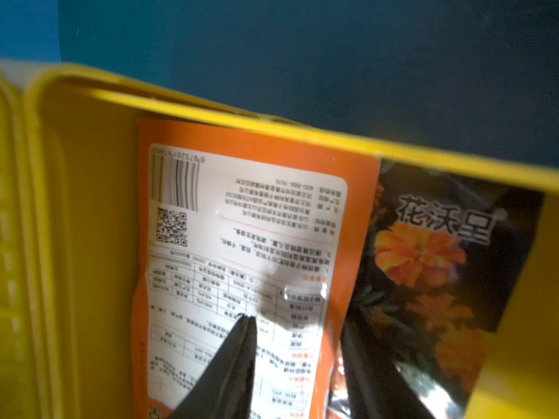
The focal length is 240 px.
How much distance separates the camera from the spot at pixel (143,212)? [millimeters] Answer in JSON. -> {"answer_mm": 108}
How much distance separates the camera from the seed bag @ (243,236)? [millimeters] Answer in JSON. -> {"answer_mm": 92}
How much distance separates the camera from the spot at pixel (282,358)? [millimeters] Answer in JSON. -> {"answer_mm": 97}
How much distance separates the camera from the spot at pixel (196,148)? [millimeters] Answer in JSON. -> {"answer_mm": 90}
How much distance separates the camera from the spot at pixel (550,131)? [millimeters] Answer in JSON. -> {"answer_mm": 109}
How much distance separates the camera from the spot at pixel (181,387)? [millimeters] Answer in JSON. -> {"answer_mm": 122}
